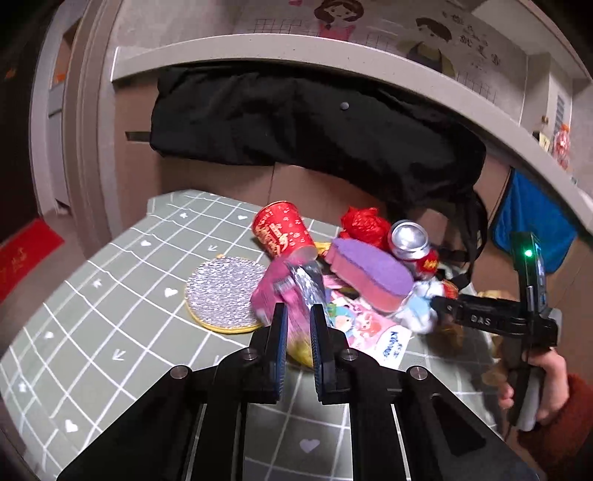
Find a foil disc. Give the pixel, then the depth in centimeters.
(224, 291), 23.3 cm
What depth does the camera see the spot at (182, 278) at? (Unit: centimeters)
Approx. 25.0 cm
